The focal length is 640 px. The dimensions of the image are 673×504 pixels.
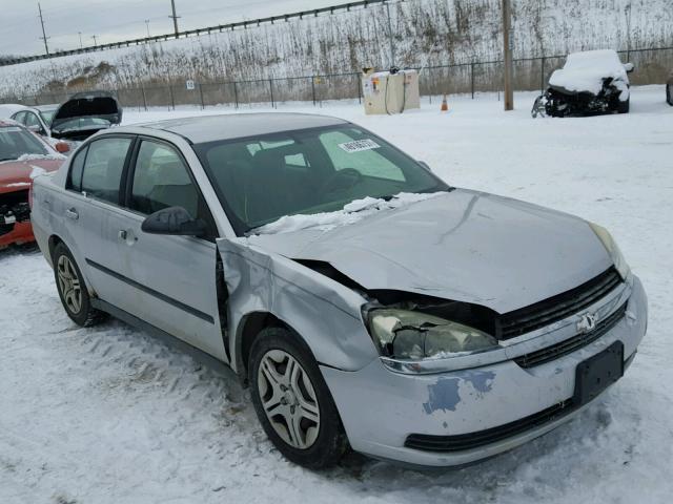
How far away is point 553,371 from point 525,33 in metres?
38.0

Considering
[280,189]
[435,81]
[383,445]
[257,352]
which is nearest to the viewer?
[383,445]

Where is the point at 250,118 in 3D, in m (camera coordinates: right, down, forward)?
(-0.57, -0.90, 4.31)

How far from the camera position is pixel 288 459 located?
301cm

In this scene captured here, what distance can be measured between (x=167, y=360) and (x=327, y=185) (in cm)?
164

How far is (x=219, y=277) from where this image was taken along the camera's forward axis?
127 inches

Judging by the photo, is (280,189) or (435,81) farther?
(435,81)

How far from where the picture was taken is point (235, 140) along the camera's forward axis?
3783 mm

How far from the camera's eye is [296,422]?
2910mm

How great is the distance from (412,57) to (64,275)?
39451mm

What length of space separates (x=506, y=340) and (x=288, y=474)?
1.20 metres

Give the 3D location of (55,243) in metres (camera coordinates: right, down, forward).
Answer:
(-2.22, -0.07, 5.09)

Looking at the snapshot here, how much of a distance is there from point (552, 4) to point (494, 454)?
40.7 metres

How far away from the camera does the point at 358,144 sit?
4.18 m

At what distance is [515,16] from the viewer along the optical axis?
3916cm

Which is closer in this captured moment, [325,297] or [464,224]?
[325,297]

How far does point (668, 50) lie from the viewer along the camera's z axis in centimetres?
2412

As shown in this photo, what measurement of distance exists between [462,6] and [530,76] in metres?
17.4

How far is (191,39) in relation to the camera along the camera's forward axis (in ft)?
199

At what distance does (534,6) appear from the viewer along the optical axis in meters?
38.6

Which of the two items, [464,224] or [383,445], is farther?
[464,224]

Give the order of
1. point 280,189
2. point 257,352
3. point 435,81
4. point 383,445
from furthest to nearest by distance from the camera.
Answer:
1. point 435,81
2. point 280,189
3. point 257,352
4. point 383,445

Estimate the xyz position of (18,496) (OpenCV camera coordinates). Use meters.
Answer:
(-1.45, 1.12, 2.94)
